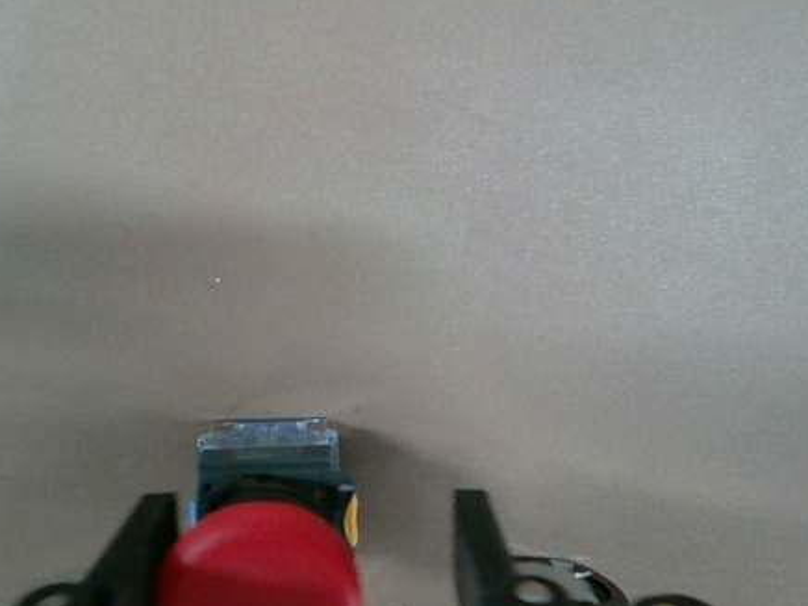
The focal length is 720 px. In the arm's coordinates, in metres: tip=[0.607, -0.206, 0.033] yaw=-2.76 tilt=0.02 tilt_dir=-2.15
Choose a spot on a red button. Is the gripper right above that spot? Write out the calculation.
Red button: at (258, 584)
Going straight down, the gripper lands at: (316, 526)
Error right in the picture: about -0.010 m
Error up in the picture: about 0.000 m
Picture right, in the arm's axes = (cos(yaw), sin(yaw)) = (cos(-2.76), sin(-2.76)) = (-0.928, -0.372)
Picture up, in the arm's axes = (-sin(yaw), cos(yaw)) = (0.372, -0.928)
Move = error right * picture right + error up * picture up = -0.010 * (-0.928, -0.372) + 0.000 * (0.372, -0.928) = (0.009, 0.004) m
Target = tip + move = (0.607, -0.206) + (0.009, 0.004) = (0.616, -0.202) m
Distance to move = sqrt(0.009^2 + 0.004^2) = 0.010 m
Lined up (within 0.02 m)? 0.010 < 0.02, so yes
